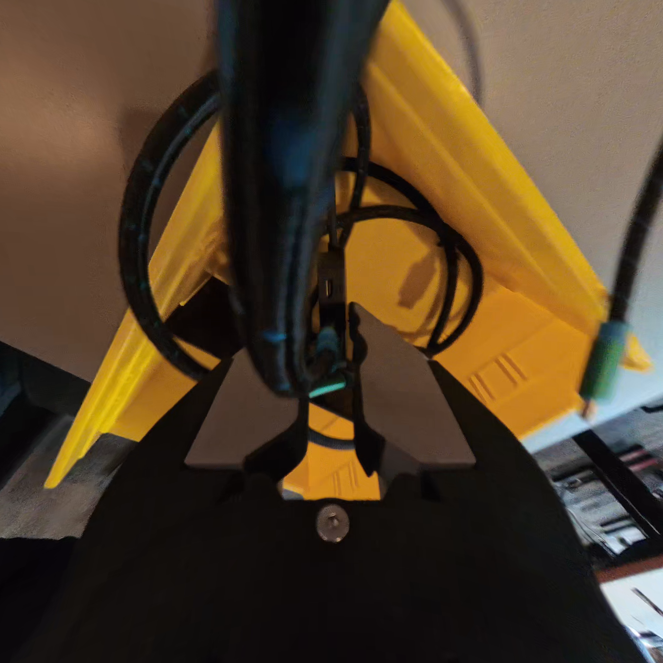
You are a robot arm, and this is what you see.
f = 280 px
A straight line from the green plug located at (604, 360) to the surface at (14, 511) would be 2621 mm long.
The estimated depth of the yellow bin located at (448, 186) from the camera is 131 mm.
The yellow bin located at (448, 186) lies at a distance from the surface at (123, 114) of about 178 mm.
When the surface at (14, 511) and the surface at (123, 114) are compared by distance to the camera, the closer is the surface at (123, 114).
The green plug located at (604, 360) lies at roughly 113 mm from the camera.
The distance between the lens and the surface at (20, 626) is 244 mm.
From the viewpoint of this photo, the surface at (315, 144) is 36 mm away.
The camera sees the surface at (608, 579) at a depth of 885 mm.
